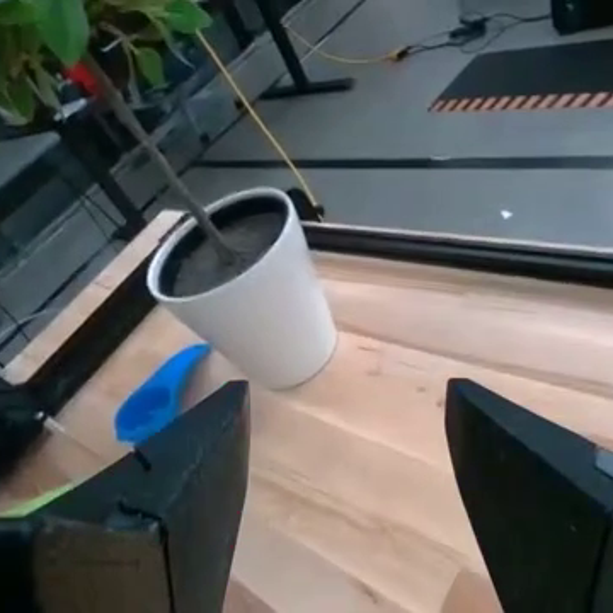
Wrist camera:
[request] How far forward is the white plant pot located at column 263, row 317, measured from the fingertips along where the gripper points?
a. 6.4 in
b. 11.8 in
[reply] b
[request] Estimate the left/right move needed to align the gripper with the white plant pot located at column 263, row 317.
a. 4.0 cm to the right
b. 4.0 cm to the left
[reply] b
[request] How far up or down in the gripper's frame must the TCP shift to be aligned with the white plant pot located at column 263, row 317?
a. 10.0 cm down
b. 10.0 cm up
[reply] a
